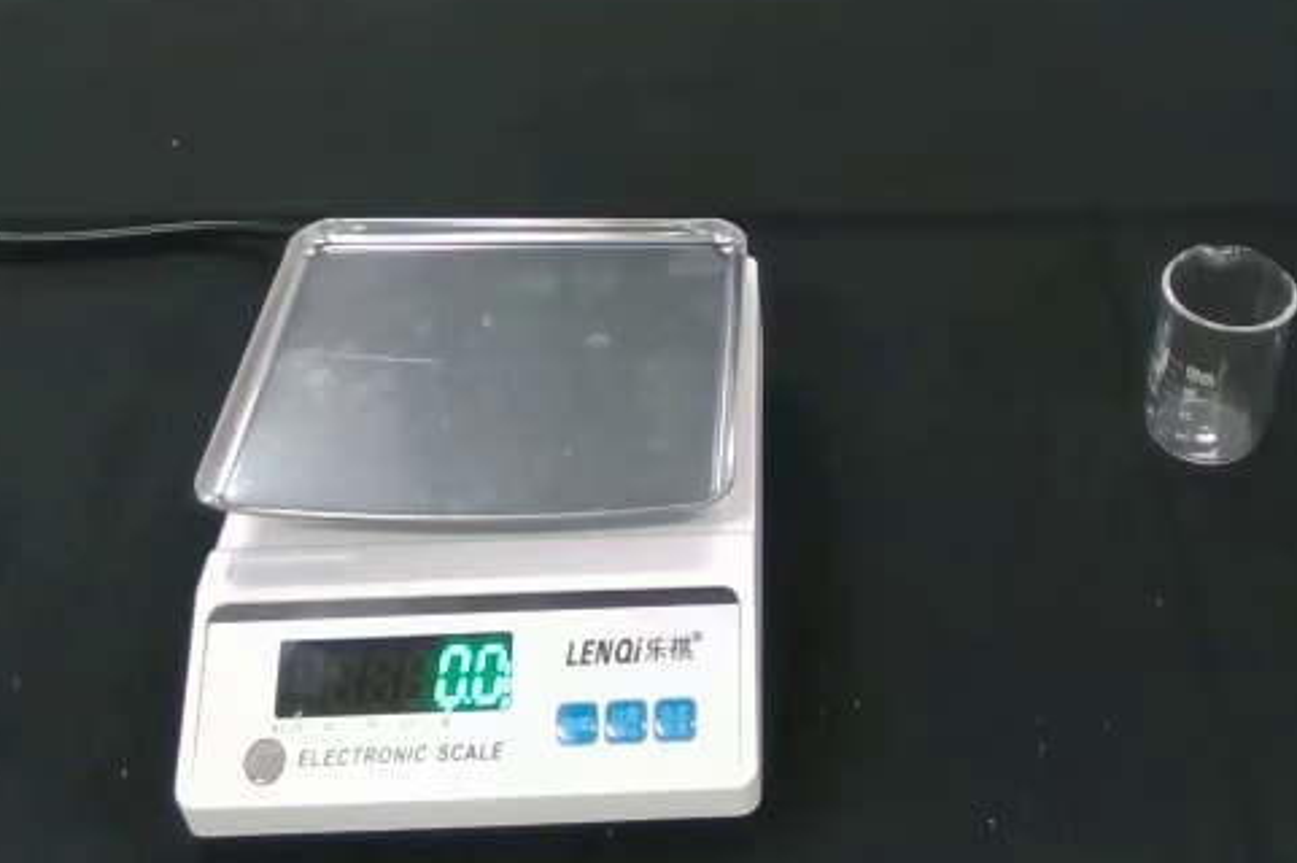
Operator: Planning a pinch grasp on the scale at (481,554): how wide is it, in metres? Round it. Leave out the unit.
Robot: 0.19
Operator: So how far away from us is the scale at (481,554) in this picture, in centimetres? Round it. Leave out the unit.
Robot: 57
